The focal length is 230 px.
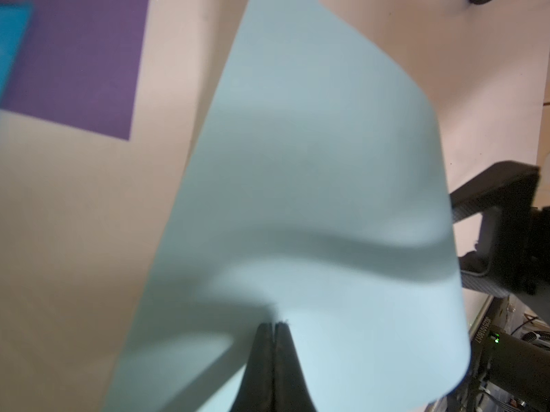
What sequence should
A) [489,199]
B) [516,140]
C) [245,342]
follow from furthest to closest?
[516,140], [489,199], [245,342]

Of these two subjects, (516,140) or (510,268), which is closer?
(510,268)

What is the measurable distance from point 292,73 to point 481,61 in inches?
8.19

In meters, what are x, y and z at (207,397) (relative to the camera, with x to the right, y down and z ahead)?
(-0.026, 0.070, 0.090)

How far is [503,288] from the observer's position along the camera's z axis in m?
0.145

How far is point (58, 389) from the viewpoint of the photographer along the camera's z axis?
0.062 m

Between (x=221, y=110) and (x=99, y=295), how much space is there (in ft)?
0.200

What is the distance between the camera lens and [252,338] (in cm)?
9.7

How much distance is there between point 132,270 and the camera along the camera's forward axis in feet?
0.222

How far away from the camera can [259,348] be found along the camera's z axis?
0.079m

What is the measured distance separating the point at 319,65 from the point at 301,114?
0.018 meters

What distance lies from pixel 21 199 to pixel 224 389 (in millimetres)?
90

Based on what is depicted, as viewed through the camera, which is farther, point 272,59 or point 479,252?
point 479,252

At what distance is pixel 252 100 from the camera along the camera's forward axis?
73 mm

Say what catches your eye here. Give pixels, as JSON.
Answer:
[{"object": "paper", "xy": [319, 179]}]

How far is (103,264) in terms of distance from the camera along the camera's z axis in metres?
0.063

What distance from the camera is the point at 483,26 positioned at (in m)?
0.179

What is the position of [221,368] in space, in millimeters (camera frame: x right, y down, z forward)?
(-21, 60, 91)
